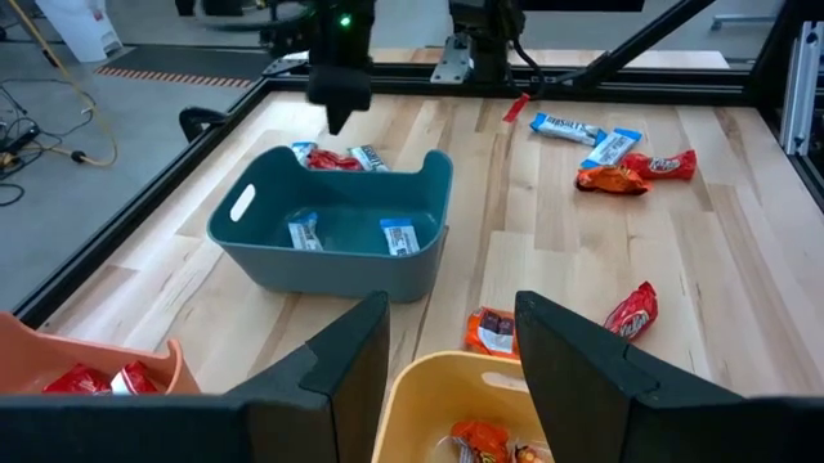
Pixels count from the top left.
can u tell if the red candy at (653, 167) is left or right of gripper right
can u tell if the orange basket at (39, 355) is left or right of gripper left
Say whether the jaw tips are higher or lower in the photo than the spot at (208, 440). higher
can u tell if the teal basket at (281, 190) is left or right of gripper left
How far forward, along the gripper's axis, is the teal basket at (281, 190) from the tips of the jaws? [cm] 33.6
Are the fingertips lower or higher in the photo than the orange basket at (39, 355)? higher
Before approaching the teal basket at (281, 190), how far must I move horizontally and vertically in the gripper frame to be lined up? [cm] left 15.4 / down 5.1
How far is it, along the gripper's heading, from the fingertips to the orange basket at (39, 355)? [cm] 17.9
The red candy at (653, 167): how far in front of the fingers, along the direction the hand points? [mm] 358
